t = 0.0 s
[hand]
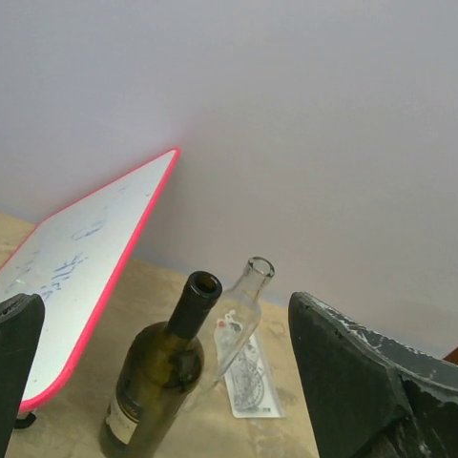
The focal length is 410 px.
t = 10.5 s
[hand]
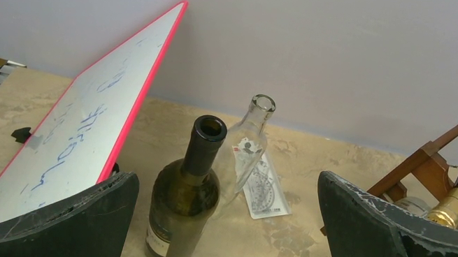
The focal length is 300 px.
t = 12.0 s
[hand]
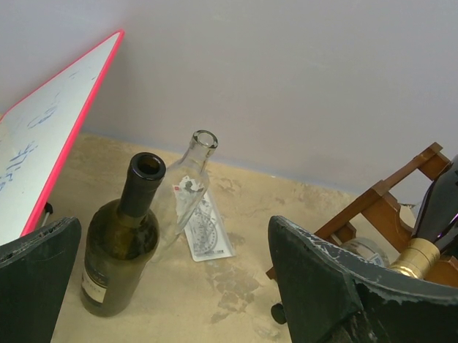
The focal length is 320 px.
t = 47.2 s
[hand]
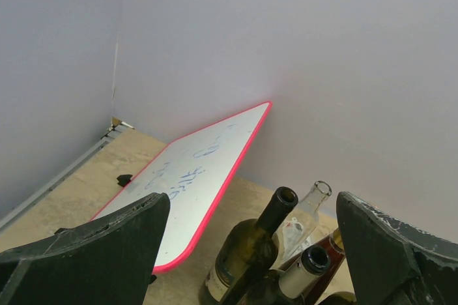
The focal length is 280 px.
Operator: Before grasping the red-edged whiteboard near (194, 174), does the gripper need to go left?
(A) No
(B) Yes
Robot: B
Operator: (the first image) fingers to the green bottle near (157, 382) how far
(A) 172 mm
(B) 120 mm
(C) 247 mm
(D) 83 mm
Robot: C
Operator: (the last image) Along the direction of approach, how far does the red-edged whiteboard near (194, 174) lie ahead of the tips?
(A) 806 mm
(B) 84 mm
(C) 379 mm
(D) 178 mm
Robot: D
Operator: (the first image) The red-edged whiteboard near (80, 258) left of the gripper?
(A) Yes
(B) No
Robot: A
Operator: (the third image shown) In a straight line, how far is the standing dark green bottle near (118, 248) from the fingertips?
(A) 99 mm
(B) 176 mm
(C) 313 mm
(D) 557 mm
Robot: B
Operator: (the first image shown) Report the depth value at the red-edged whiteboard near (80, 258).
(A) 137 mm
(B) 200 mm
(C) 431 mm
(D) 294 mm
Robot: C
